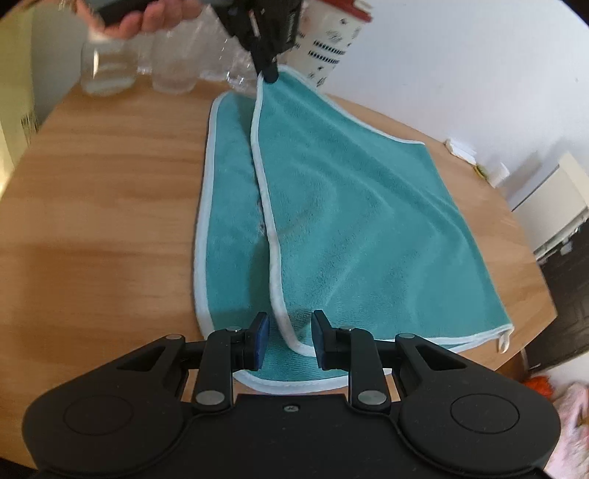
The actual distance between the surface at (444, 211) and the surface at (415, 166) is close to 0.081m.
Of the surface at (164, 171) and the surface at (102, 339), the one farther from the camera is the surface at (164, 171).
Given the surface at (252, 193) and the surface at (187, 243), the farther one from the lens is the surface at (252, 193).
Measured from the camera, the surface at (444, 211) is 0.325m away.
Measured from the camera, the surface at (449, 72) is 0.375m away.
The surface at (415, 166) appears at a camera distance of 0.357m.
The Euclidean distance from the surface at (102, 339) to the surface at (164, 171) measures 0.139m.
